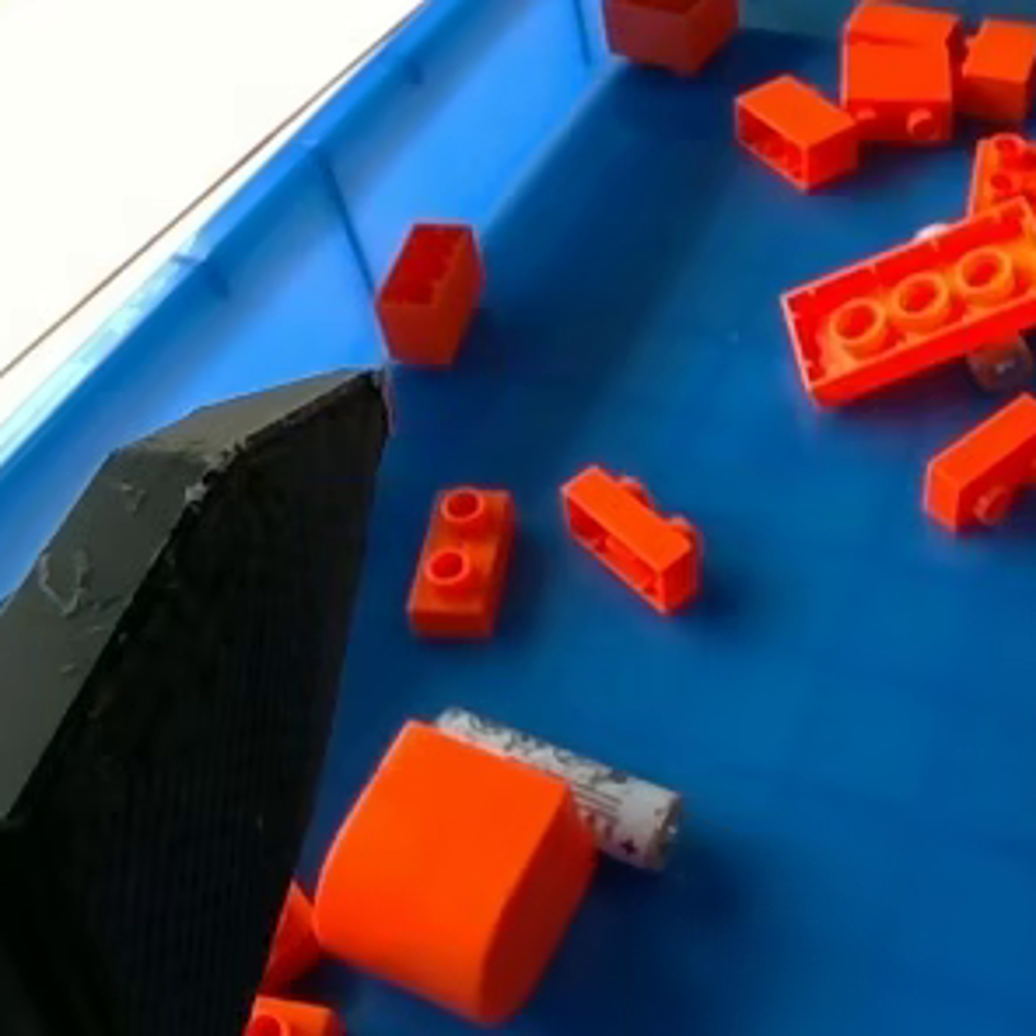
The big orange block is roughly 38mm across.
